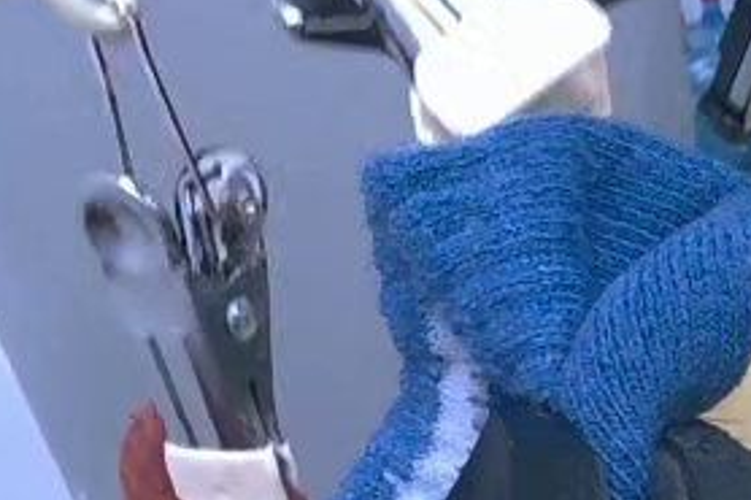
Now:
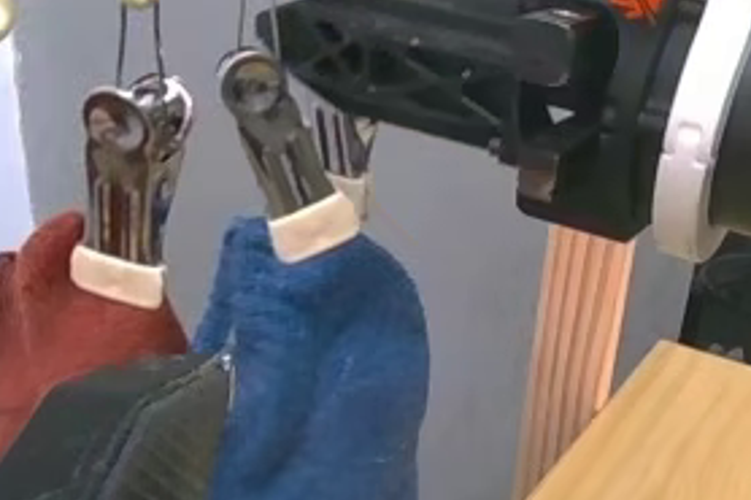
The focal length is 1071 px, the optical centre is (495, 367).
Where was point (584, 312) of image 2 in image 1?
hidden
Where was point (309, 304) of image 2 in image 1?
moved
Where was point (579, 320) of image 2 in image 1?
hidden
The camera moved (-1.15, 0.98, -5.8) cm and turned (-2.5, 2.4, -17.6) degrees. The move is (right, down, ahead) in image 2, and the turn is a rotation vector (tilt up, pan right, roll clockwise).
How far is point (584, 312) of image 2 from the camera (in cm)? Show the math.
Match in image 1: hidden, so can't triangulate
Depth: about 52.1 cm
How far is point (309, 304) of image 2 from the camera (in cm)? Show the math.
Match in image 1: it moved, so can't triangulate
Depth: about 24.9 cm
